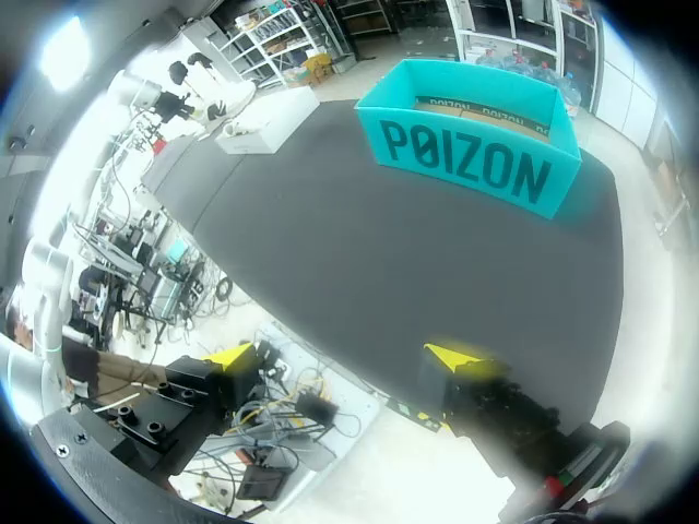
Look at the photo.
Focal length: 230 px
For the point at (172,168) versus the teal box at (470,154), the deeper object is the point at (172,168).
The straight-line distance between the teal box at (470,154) and the point at (172,168) is 199.2 centimeters.
The camera sees the point at (394,379) at a depth of 31.5 centimeters.
The estimated depth of the point at (318,287) from the camera is 42.7 centimeters.
